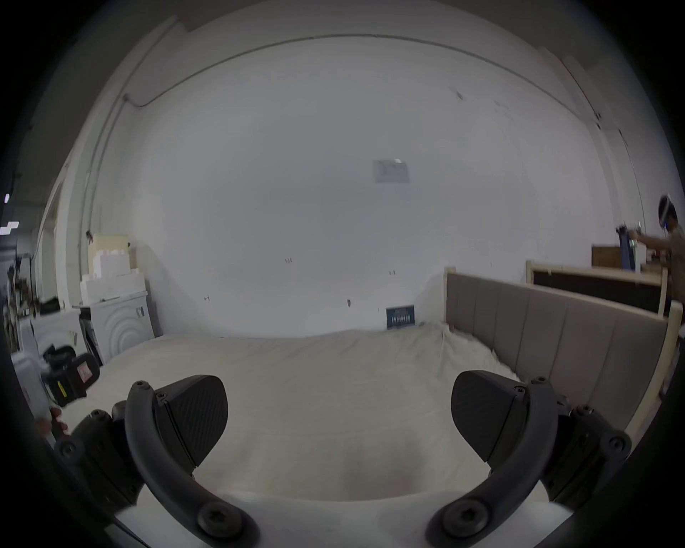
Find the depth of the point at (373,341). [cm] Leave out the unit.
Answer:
99.4
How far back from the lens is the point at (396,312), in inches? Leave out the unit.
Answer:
47.4
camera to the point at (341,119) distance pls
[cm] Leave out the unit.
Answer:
109.8
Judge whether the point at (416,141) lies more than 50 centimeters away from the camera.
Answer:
Yes.
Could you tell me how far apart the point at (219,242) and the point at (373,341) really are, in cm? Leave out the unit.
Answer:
113.3
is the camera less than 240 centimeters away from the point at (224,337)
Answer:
Yes.
